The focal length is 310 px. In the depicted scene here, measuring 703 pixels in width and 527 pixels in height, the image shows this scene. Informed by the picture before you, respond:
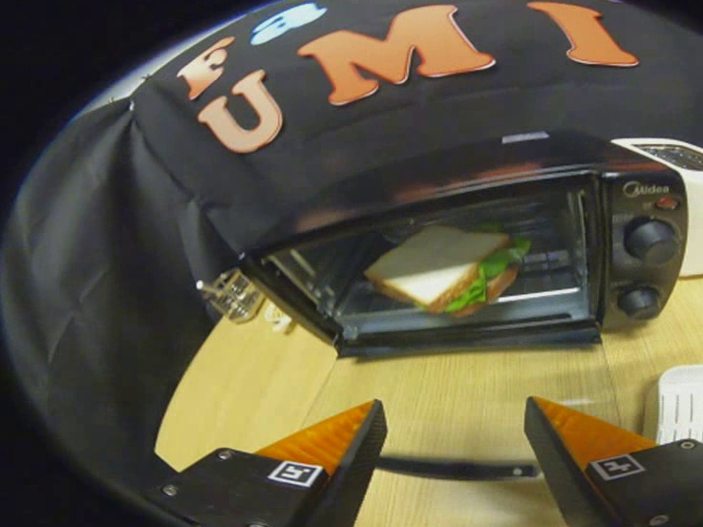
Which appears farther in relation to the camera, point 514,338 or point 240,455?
point 514,338

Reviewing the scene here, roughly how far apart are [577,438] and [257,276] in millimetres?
319

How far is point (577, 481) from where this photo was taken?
4.9cm

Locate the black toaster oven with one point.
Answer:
(462,248)

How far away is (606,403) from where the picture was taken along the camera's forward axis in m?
0.16

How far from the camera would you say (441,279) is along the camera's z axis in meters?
0.27

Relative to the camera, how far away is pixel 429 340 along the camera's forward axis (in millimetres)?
319

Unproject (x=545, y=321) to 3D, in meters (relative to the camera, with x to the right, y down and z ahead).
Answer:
(0.172, 0.058, 0.237)

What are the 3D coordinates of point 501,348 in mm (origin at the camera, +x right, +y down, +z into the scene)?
(147, 98, 275)

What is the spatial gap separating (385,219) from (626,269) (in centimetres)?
18.6

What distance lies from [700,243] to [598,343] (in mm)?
173

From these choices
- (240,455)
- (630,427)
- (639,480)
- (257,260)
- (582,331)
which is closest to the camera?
(639,480)

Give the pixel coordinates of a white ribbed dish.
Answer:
[699, 406]

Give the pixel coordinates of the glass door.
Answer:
[467, 391]

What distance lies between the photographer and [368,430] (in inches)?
4.41

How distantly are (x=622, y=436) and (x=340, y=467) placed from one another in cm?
10.2

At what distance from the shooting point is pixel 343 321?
0.39m

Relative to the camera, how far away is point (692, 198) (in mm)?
145

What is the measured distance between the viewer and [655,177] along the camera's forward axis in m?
0.11

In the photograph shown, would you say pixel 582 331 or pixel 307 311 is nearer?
pixel 582 331
